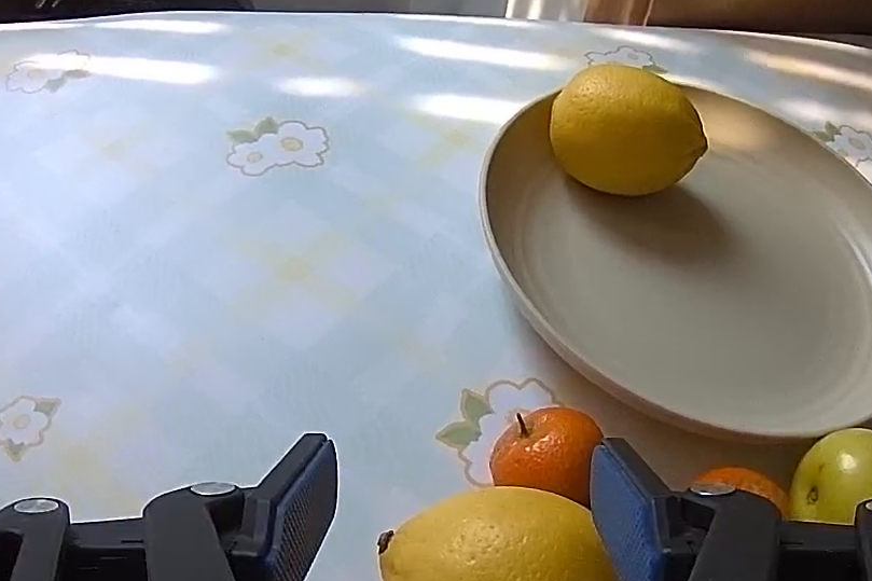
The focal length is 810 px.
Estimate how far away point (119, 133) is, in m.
0.335
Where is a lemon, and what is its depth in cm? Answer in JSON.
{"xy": [626, 134], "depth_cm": 31.2}
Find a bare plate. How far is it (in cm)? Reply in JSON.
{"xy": [758, 299], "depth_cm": 31.7}
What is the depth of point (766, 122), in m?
0.371
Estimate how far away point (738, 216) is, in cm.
34.7
